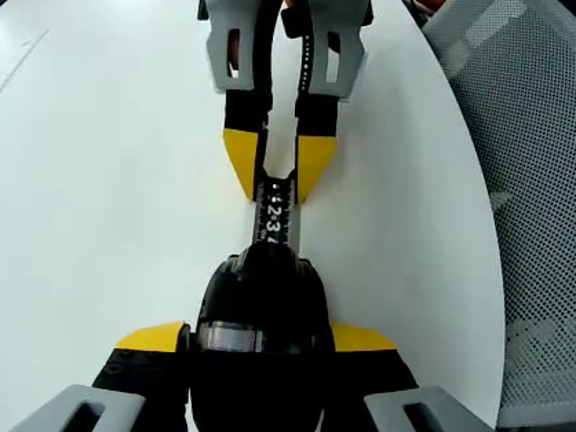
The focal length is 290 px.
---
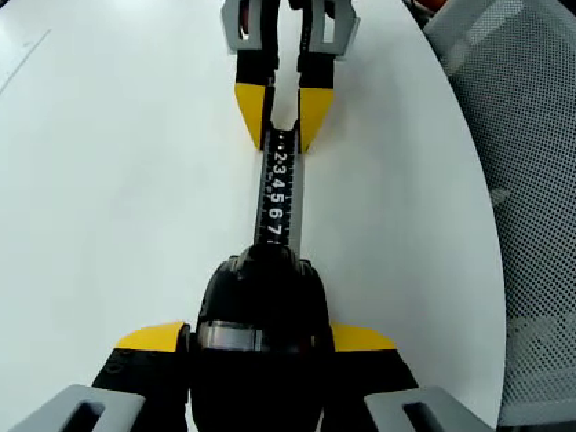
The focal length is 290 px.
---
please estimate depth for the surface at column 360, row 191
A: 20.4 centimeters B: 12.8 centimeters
A
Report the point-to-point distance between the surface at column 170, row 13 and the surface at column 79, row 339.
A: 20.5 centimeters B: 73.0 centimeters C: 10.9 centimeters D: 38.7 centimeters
D
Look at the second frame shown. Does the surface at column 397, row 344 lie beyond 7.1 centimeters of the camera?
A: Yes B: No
A
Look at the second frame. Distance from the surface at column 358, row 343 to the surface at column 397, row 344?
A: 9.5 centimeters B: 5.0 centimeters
A
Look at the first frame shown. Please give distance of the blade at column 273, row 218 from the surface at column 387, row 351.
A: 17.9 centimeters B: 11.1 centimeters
B
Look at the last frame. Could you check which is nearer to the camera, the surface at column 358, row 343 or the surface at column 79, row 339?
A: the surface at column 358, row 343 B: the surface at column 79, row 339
A
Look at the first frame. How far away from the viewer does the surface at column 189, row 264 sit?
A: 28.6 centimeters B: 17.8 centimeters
B
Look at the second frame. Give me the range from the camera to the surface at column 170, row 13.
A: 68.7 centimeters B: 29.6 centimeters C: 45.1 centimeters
B
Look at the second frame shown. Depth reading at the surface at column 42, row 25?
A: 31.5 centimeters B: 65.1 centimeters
A
